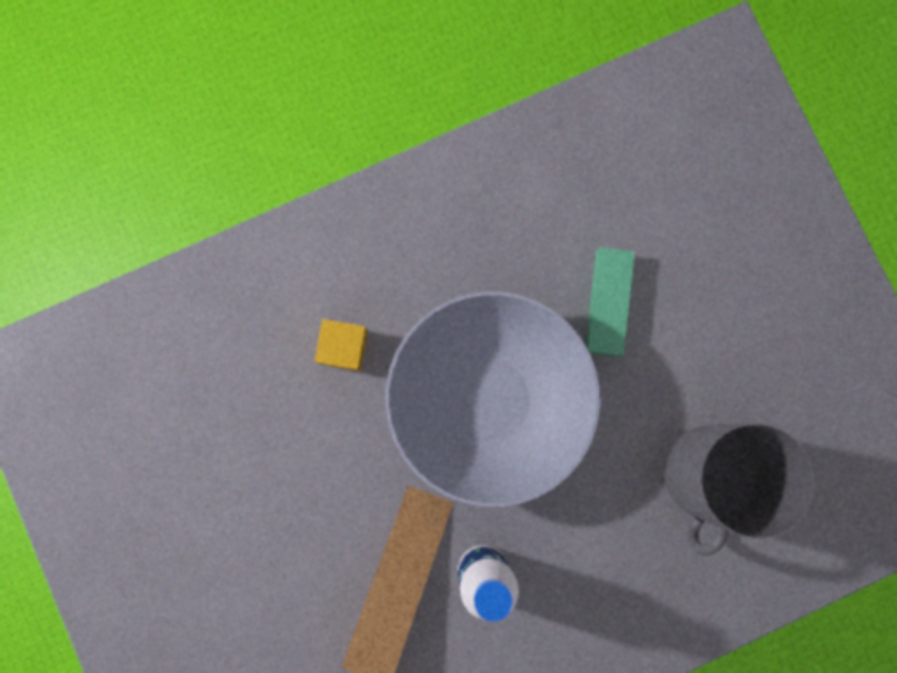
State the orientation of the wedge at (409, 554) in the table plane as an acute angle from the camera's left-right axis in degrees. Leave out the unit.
70
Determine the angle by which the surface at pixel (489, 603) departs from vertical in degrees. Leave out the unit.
90
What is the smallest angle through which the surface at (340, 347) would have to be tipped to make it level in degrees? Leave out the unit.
0
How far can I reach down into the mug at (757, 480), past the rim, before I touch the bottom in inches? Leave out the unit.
4.7
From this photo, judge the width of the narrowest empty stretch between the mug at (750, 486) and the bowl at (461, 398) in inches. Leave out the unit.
3.2
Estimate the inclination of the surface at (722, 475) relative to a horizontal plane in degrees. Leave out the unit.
0
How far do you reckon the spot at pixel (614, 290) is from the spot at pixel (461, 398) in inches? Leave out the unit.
7.0
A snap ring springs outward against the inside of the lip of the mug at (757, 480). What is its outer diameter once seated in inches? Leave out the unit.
3.6
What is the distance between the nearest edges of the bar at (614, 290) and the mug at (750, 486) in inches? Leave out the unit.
3.7
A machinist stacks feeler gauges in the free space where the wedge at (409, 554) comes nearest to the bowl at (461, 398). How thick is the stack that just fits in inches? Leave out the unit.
1.4
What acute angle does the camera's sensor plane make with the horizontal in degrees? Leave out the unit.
6
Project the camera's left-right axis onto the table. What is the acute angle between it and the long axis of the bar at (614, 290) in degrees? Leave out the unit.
83
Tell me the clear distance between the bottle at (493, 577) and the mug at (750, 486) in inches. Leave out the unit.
6.3
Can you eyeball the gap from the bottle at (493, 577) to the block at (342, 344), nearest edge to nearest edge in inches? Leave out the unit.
7.7
